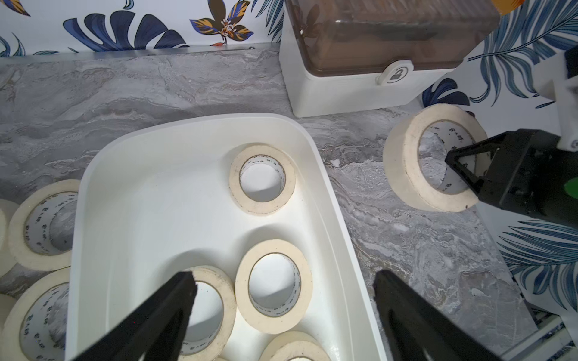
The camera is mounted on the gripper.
- How far is the fingertip position from the cream art tape roll at pixel 444,119?
- 26.3 centimetres
